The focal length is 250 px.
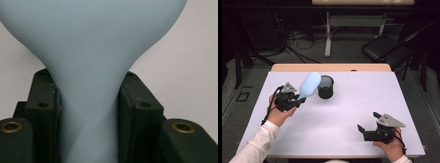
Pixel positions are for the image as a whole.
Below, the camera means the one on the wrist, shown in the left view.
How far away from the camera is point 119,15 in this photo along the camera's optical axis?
0.075 meters

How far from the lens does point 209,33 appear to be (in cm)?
31.5

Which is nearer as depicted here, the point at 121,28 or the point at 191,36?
the point at 121,28

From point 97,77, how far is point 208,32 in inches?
10.59

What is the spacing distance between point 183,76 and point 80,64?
0.216 m

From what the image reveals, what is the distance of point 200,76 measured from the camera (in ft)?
0.918

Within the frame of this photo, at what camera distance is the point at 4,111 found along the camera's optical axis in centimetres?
22.7

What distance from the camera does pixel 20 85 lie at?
0.243m

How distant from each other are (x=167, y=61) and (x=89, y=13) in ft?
0.727

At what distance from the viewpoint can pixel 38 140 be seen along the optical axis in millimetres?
72

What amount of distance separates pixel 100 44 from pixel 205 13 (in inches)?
11.44

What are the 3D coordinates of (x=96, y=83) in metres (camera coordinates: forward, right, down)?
(0.080, -0.004, 0.001)

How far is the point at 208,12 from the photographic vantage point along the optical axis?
0.335 m

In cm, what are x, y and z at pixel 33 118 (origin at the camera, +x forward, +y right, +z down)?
(7.0, -2.2, 1.1)

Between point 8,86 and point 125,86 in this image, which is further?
point 8,86

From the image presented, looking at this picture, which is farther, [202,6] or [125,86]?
[202,6]

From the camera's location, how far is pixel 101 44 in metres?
0.077
